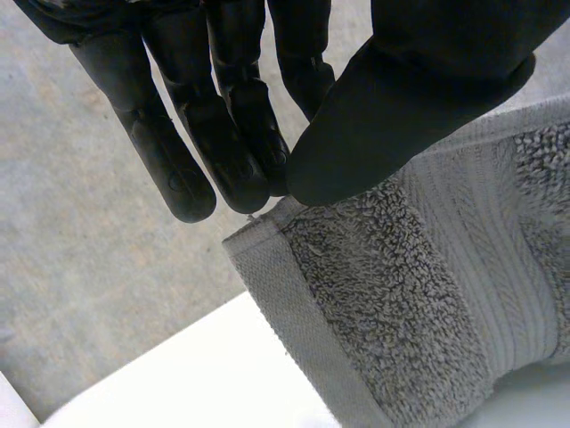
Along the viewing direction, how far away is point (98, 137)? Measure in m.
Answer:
0.568 m
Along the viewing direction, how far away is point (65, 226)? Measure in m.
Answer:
0.559 m
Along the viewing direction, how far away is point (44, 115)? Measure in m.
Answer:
0.545 m
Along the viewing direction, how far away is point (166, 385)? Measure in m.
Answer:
0.467 m
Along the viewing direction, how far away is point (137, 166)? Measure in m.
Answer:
0.586 m
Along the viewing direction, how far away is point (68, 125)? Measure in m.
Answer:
0.555 m
